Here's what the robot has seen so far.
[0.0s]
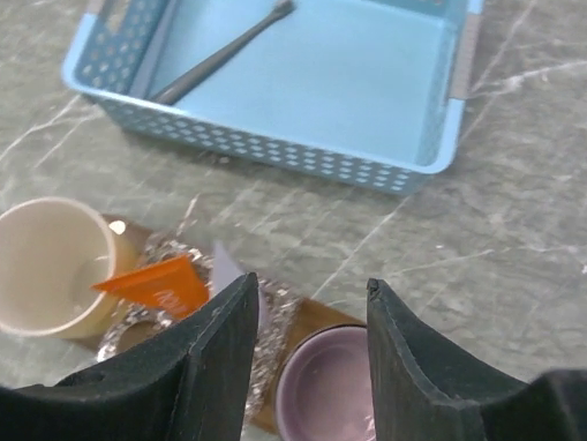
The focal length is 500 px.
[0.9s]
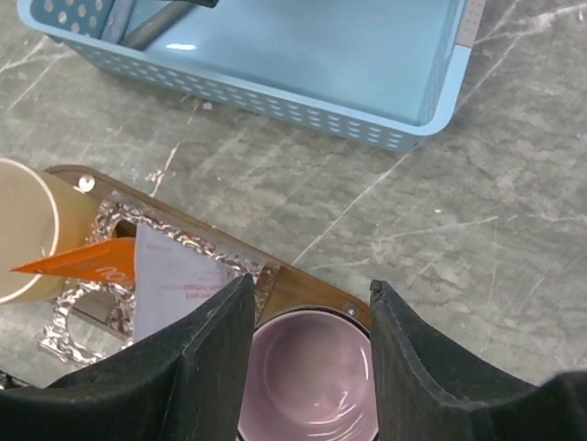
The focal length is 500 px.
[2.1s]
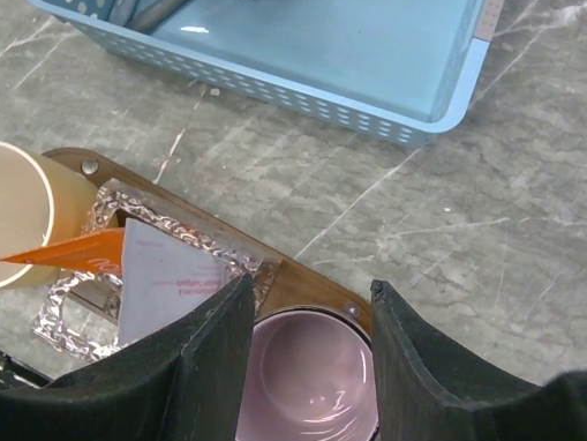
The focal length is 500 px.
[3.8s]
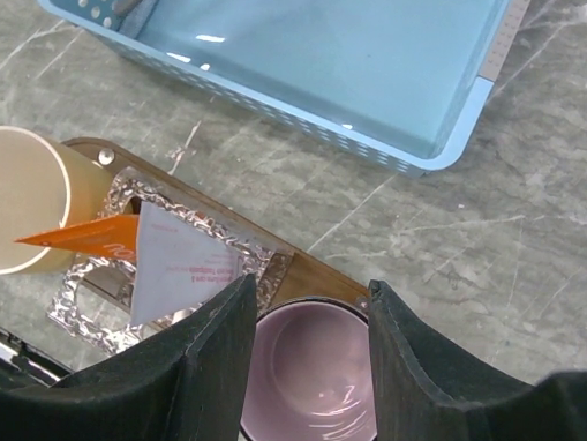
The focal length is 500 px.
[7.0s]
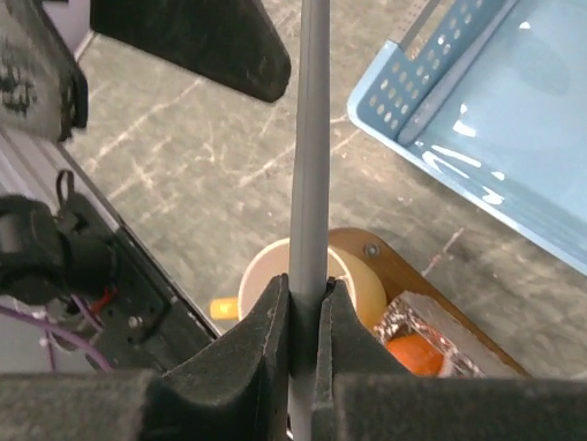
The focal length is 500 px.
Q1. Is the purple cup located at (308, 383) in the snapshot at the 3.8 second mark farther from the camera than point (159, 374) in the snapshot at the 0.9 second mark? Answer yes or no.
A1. Yes.

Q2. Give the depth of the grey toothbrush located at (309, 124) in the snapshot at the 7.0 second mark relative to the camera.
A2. About 118 millimeters.

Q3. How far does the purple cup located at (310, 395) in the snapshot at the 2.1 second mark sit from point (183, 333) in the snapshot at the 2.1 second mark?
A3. About 260 millimeters.

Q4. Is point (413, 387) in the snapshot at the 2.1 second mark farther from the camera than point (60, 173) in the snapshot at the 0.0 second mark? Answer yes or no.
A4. No.

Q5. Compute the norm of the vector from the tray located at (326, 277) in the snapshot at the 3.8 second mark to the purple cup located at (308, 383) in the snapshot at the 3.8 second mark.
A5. About 73 millimeters.

